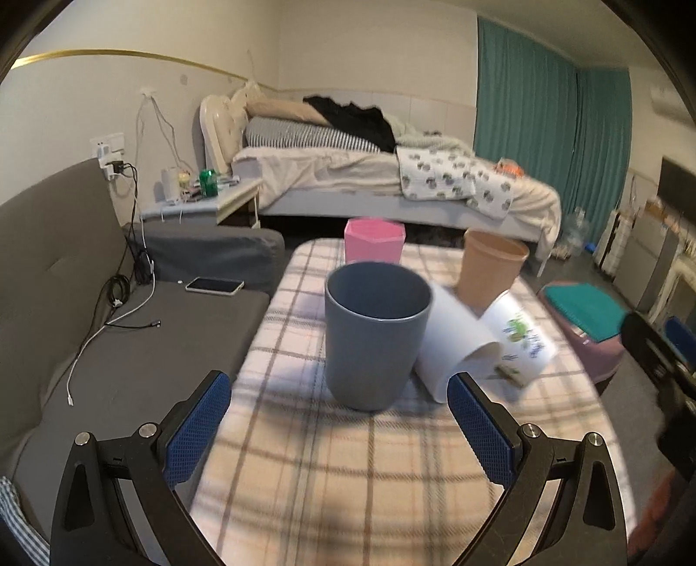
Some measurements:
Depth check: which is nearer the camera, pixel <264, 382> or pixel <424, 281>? pixel <424, 281>
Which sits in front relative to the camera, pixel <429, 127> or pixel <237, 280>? pixel <237, 280>
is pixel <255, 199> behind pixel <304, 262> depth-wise yes
